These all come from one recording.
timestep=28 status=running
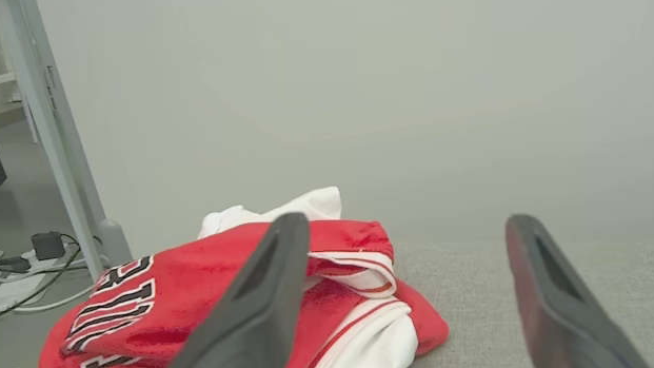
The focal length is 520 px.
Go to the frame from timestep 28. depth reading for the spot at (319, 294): 31.0 cm.
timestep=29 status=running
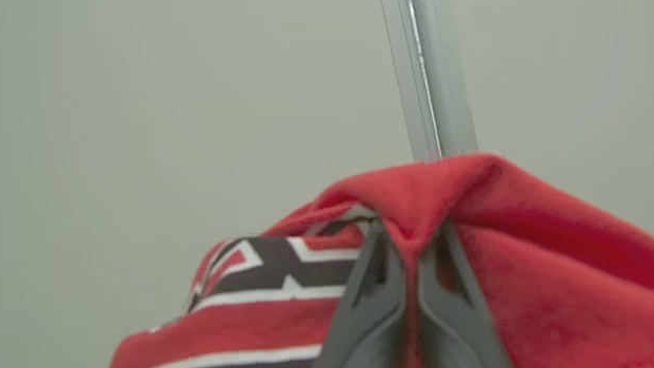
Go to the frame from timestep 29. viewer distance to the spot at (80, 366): 47.0 cm.
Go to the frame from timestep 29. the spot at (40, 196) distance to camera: 48.0 cm.
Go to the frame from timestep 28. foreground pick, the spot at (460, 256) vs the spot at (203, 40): The spot at (460, 256).
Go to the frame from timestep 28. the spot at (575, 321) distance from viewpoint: 7.0 cm.
